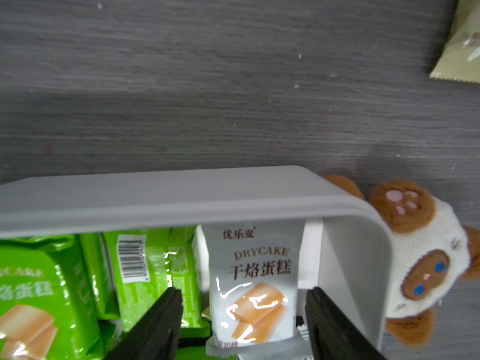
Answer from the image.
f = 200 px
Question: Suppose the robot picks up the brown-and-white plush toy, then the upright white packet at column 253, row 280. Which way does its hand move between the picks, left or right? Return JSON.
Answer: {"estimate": "left"}

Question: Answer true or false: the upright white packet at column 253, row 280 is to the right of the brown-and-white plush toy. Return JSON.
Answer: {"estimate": "false"}

